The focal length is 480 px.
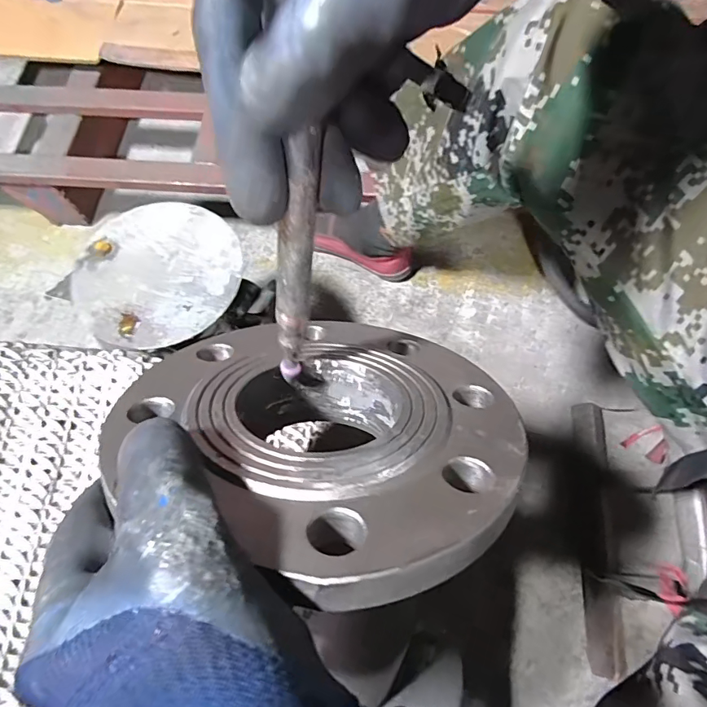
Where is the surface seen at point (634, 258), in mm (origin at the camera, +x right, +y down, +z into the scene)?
(210, -71, 357)

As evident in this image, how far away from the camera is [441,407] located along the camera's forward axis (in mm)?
236

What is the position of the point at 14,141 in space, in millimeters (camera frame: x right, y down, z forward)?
(-590, -369, 832)

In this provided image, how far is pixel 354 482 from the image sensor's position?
188 mm

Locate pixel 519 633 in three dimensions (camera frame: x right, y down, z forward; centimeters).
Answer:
(19.9, 33.6, 57.4)

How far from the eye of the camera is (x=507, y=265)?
2.488ft

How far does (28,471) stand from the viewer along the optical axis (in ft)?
1.497

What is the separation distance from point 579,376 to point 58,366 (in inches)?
25.89

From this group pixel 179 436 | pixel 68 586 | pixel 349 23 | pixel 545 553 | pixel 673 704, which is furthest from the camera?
pixel 545 553

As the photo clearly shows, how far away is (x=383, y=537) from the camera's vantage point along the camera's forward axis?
16.8 cm

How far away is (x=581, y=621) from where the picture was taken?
57.9 centimetres

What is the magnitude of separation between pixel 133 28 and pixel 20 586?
0.794m

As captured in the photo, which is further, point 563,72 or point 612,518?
point 612,518

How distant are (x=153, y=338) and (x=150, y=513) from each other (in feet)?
1.105

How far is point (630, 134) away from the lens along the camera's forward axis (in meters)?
0.326

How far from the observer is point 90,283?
47.4 centimetres

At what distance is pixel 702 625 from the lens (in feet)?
1.030

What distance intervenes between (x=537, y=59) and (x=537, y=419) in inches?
17.93

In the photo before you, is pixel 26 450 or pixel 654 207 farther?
pixel 26 450

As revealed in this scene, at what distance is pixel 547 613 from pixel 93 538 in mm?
585

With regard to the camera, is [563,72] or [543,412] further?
[543,412]

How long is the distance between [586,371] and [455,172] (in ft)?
1.262

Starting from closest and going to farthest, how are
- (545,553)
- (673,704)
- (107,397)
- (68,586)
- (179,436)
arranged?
(68,586)
(179,436)
(673,704)
(107,397)
(545,553)
